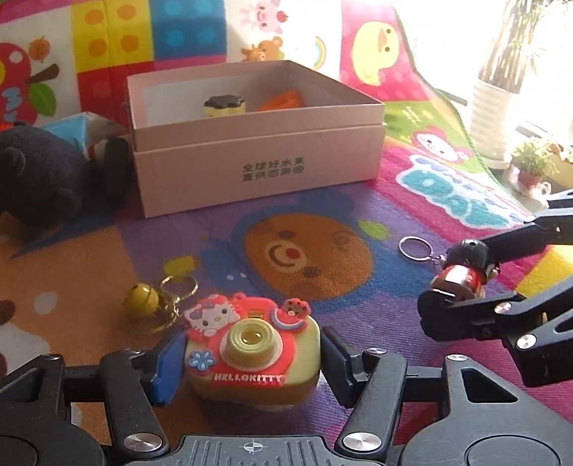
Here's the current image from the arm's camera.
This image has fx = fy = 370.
Which one is less deep in the scene, the surface at column 350, row 366 or the surface at column 85, row 265?
The surface at column 350, row 366.
How much distance separates the camera from the surface at column 178, row 340 in centimetres?
About 12.2 cm.
How much distance separates the camera from the surface at column 391, row 382 in centimetres?
About 8.6 cm.
